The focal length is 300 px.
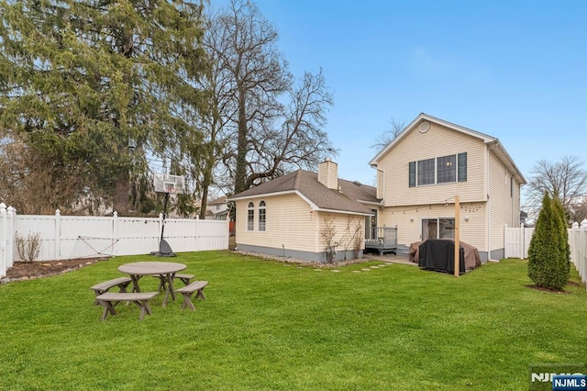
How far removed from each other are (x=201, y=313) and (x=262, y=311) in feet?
3.44

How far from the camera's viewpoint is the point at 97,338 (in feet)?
13.3

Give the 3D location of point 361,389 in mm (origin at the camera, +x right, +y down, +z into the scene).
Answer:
(646, 1835, 2877)

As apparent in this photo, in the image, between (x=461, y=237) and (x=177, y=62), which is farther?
(x=177, y=62)

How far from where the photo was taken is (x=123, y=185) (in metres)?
15.3

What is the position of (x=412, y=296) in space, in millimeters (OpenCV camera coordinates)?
(2602, 2220, 6664)

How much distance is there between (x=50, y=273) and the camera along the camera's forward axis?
886 cm

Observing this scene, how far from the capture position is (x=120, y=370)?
10.4 ft

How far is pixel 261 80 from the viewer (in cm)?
2073

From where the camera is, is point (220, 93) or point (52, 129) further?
point (220, 93)

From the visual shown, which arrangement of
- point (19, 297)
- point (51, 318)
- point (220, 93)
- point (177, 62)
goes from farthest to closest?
point (220, 93), point (177, 62), point (19, 297), point (51, 318)

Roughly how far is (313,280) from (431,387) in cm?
570

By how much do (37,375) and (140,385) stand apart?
1.14 meters

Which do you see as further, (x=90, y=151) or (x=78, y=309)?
(x=90, y=151)

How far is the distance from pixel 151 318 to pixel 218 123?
1700 centimetres

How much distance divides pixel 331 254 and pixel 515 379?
30.1ft

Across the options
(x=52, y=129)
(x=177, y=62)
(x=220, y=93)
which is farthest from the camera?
(x=220, y=93)

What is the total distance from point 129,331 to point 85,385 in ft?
4.75

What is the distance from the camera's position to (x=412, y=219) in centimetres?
1507

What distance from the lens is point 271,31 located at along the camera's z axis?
21.3 metres

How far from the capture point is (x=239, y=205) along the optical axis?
53.9 ft

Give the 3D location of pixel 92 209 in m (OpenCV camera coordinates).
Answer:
(-9.89, 0.70, 14.95)

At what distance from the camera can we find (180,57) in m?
16.7
